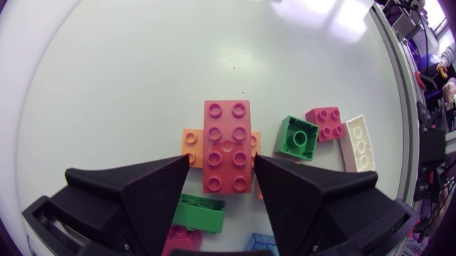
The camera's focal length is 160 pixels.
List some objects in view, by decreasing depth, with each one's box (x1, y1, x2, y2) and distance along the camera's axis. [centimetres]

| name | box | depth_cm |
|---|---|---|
| green toy brick | [274, 116, 319, 161] | 12.7 |
| orange toy brick | [182, 129, 203, 168] | 12.5 |
| red toy brick | [306, 107, 344, 142] | 12.5 |
| orange toy brick | [251, 132, 261, 166] | 12.3 |
| red toy brick | [203, 100, 252, 194] | 10.3 |
| blue toy brick | [244, 233, 279, 256] | 10.2 |
| green toy brick | [172, 193, 225, 233] | 10.1 |
| red toy brick | [162, 226, 202, 256] | 10.0 |

